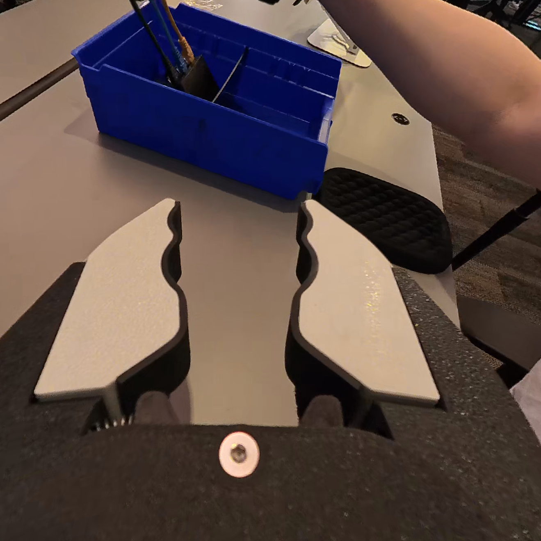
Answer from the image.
depth of the surface at (x=468, y=382)
(in m)

0.071

Is the surface at (x=411, y=327) nearer than 0.2 m to the camera or not?

Yep

Quick one: the surface at (x=405, y=282) or the surface at (x=106, y=42), which is farther out from the camera?

surface at (x=106, y=42)

